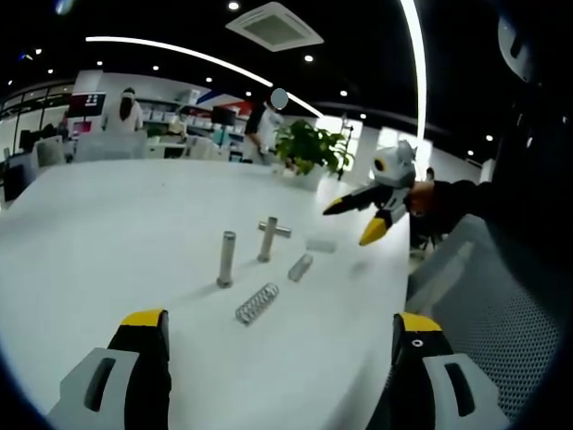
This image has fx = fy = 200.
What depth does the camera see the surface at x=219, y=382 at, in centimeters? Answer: 8.8 centimeters.
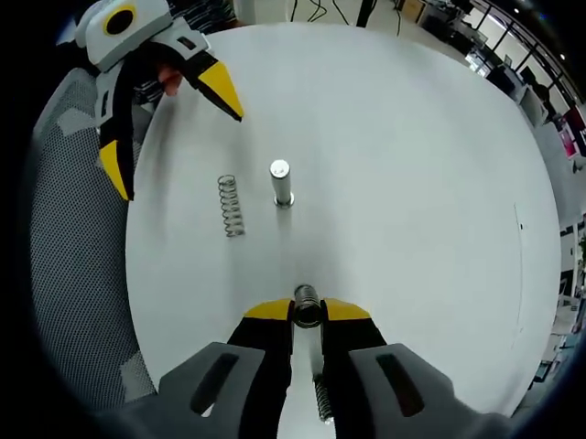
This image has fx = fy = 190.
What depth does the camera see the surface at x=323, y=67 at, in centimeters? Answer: 21.2 centimeters.
